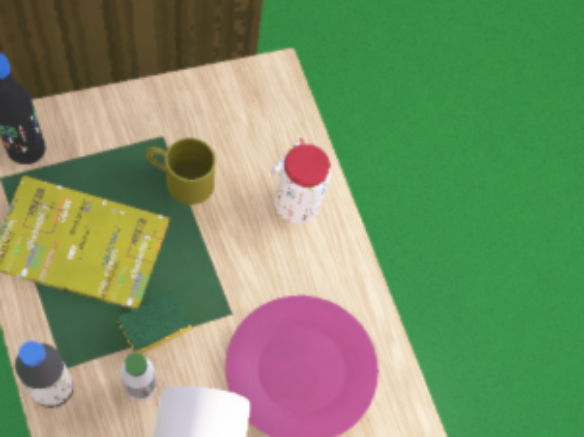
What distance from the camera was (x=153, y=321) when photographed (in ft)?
4.345

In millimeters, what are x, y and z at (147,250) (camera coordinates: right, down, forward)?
(-223, 51, 1393)

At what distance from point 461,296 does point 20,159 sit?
55.35 inches

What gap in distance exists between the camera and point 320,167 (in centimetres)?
134.1

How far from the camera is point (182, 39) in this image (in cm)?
178.7

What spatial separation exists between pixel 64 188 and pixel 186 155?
19.5 centimetres

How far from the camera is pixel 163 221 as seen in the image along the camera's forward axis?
1417 mm

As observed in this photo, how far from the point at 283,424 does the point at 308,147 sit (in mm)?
421

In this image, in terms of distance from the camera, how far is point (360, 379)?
134.0 cm

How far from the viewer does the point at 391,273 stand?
2.470 m

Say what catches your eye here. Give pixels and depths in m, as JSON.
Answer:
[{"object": "jar", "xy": [302, 182], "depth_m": 1.328}, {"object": "bottle", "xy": [14, 113], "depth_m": 1.319}, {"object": "book", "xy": [78, 242], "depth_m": 1.387}, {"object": "mug", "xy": [188, 165], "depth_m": 1.473}]

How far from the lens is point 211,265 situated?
1.407 m

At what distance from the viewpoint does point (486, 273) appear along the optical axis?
8.211 feet

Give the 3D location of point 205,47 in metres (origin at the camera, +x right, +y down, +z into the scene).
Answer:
(-0.170, -0.341, 1.834)
